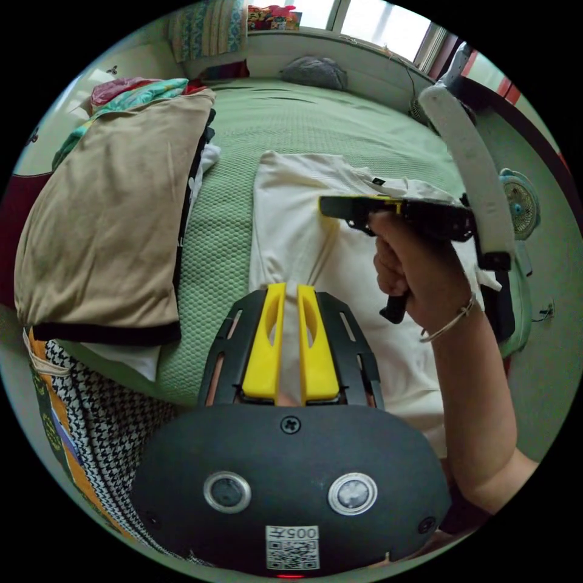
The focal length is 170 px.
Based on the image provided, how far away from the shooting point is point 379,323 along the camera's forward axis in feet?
0.703

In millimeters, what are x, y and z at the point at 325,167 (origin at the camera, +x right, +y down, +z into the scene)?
(57, -234, 259)

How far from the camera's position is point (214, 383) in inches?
2.54

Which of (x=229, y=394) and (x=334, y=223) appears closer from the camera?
(x=229, y=394)

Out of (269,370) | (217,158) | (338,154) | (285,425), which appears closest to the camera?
(285,425)

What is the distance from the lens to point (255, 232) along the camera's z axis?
0.209 metres

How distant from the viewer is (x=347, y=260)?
0.749 ft

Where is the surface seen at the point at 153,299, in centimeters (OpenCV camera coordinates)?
(-15.6, 0.5, 14.9)

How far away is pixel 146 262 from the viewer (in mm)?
139

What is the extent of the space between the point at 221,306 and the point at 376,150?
505 mm

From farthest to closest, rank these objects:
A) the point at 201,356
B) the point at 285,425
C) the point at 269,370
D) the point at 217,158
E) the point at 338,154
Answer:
the point at 338,154
the point at 217,158
the point at 201,356
the point at 269,370
the point at 285,425

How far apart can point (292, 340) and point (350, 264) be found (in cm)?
12.9

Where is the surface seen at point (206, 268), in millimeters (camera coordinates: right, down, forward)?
(-116, -36, 206)

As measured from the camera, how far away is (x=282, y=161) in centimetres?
22.0

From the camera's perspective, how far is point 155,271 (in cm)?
15.0

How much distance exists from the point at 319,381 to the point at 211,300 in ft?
0.597

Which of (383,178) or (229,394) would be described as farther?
(383,178)

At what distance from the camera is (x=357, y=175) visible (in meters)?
0.259

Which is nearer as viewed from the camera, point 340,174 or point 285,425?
point 285,425

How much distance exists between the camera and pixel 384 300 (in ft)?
0.728

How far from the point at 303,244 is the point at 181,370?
0.772 ft

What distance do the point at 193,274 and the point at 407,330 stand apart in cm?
31.0

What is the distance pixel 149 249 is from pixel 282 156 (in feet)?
0.862
